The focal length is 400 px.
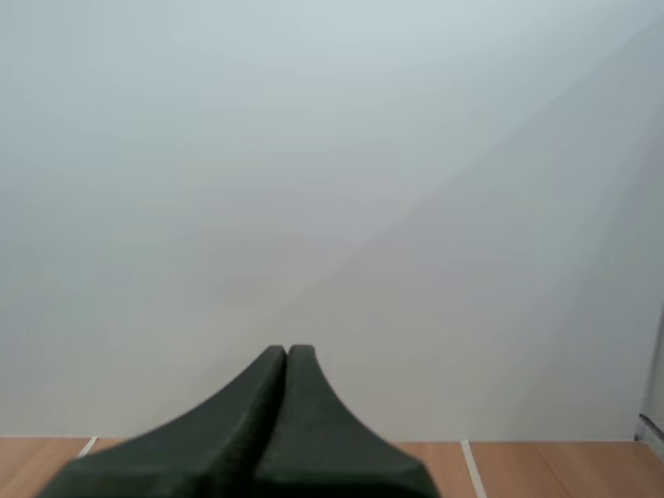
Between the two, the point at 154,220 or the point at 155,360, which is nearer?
the point at 154,220

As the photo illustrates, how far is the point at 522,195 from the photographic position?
0.515 m

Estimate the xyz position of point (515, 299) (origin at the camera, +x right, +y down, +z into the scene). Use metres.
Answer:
(0.252, 0.065, 0.559)

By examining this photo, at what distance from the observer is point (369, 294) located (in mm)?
565

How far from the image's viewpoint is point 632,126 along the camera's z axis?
0.485 meters

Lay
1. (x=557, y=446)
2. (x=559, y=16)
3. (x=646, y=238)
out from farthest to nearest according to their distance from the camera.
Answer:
(x=557, y=446) > (x=646, y=238) > (x=559, y=16)

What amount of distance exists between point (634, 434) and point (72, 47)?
3.098 ft

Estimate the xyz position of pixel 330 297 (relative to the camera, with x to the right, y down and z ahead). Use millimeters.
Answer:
(-6, 63, 569)

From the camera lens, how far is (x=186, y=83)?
0.484 metres

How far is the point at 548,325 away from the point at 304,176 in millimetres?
401

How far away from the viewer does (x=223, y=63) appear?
475 millimetres

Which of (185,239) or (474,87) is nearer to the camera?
(474,87)

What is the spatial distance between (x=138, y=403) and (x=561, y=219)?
0.690 m

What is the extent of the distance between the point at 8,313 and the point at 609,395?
3.001ft

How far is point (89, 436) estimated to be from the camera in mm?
673

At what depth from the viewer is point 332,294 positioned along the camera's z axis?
568mm

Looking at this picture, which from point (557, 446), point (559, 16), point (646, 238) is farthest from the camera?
point (557, 446)

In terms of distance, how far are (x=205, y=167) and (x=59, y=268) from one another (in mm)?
271

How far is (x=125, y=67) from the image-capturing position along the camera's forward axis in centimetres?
48.0

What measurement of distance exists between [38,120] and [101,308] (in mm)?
267

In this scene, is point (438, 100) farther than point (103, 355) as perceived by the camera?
No

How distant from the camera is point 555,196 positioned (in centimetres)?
51.3

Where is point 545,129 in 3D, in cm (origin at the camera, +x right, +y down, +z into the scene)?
(25.8, -15.2, 48.9)
